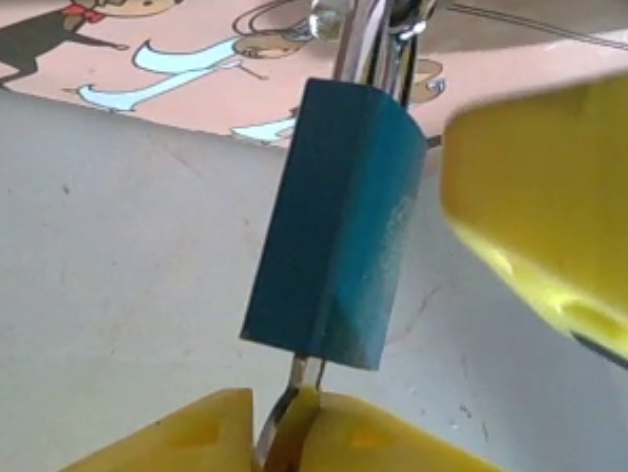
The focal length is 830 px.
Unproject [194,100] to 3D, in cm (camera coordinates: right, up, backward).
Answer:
(-1.8, 2.1, -12.5)

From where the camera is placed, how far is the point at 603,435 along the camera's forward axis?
27.4 centimetres

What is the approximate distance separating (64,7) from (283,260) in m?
0.035

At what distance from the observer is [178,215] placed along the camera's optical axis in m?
0.137

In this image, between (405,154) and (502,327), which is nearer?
(405,154)

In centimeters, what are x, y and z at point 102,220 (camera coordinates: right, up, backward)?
(-3.2, 0.2, -12.3)

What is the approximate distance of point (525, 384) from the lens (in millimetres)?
237

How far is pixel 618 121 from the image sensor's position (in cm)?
10.5

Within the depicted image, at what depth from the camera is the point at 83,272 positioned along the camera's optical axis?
117mm

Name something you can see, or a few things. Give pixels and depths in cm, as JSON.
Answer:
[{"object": "small blue-bodied padlock", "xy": [338, 230], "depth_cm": 7.8}, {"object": "thin silvery metal key", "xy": [291, 416], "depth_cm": 8.6}]

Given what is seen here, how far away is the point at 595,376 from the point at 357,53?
0.229m

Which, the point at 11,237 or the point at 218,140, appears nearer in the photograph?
the point at 11,237

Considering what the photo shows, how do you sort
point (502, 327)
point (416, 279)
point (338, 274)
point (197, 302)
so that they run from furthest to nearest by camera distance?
point (502, 327) → point (416, 279) → point (197, 302) → point (338, 274)

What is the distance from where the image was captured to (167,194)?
0.136m

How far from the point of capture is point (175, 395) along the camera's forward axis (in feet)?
0.415

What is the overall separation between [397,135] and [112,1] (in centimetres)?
3.3

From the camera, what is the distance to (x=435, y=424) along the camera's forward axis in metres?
0.189

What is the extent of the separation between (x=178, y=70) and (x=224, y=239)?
0.140ft
